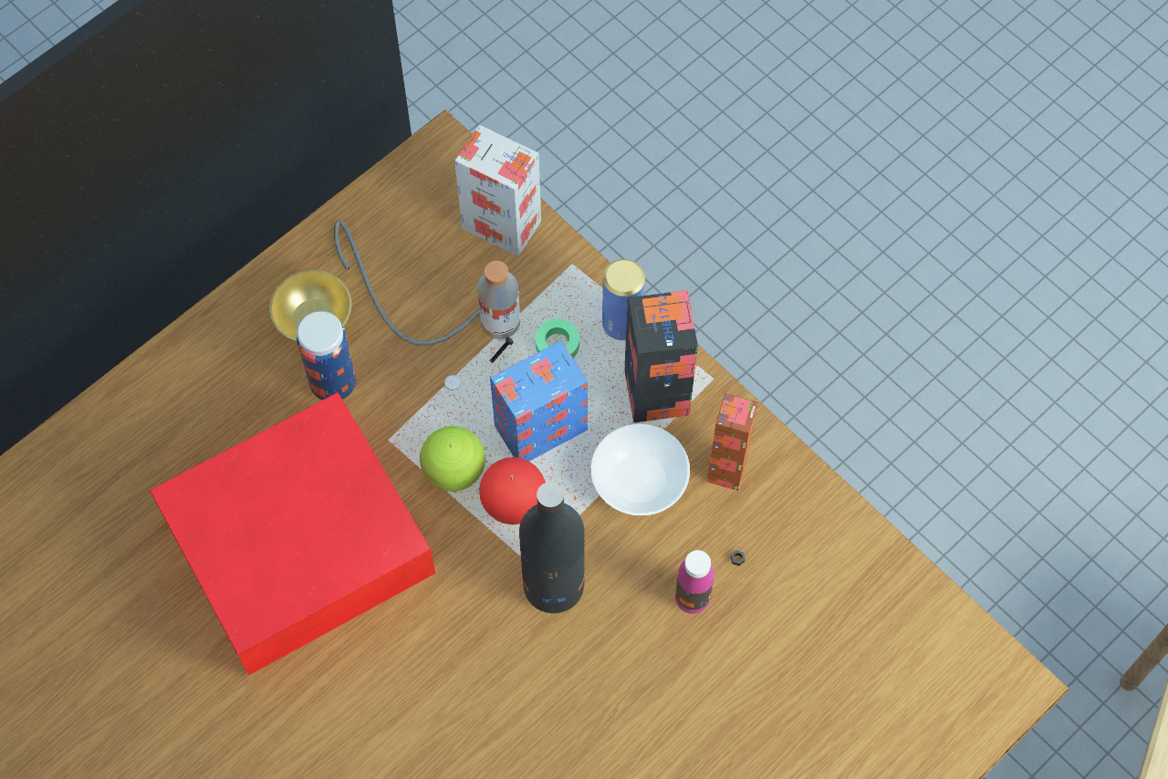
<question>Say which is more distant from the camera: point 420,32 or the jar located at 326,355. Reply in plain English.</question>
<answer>Point 420,32 is further away.</answer>
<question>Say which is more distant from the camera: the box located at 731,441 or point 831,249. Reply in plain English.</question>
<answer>Point 831,249 is further away.</answer>
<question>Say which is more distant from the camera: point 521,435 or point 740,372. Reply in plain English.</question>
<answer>Point 740,372 is further away.</answer>
